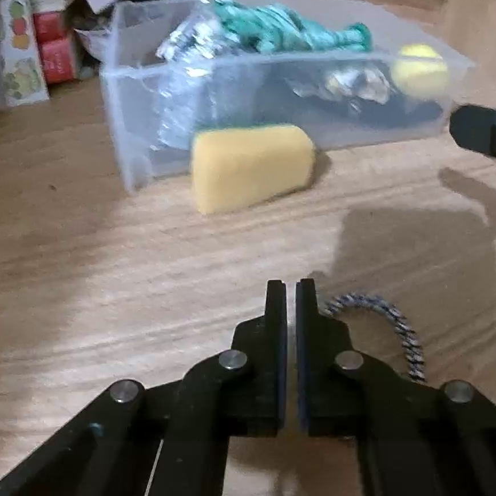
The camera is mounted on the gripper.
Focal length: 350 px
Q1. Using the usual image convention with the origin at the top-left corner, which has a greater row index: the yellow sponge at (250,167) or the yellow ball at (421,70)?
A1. the yellow sponge

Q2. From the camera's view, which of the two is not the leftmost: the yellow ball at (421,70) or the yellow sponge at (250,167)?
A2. the yellow ball

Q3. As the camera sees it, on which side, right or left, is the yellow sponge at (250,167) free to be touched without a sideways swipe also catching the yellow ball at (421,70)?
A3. left

